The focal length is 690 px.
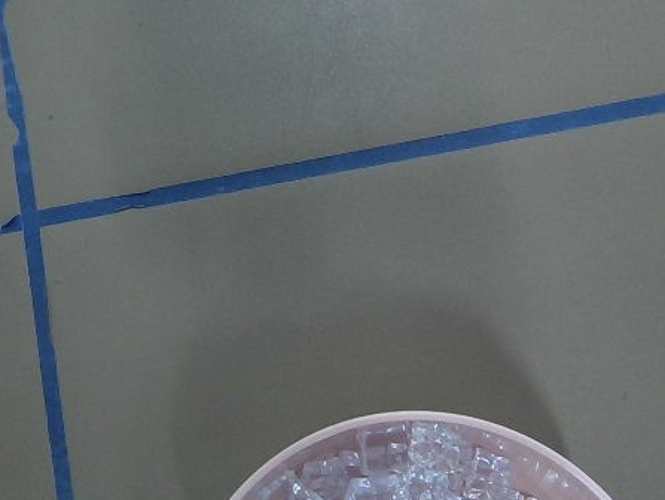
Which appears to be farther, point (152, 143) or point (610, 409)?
point (152, 143)

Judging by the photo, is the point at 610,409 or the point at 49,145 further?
the point at 49,145

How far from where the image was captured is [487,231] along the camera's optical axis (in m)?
0.380

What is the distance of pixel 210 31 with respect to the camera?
1.305 feet

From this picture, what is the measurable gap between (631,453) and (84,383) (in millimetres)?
302

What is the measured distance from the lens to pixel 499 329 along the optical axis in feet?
1.231

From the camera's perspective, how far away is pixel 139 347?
0.387 metres

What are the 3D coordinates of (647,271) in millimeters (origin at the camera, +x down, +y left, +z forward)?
(12, -169, 373)

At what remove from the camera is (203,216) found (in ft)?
1.280

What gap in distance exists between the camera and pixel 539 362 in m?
0.373

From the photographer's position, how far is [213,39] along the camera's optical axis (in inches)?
15.64

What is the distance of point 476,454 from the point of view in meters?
0.310

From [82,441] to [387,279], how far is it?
0.640 feet

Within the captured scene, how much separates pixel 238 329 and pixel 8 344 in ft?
0.442

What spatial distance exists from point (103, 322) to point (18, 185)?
0.313ft

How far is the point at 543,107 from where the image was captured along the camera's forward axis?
0.383 metres

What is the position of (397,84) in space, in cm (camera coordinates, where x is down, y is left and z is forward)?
(-9.3, -3.7, 38.9)

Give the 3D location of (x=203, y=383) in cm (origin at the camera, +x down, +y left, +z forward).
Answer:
(7.5, 7.3, 38.3)

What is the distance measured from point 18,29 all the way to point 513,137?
0.969ft

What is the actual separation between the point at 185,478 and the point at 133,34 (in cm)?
25.6
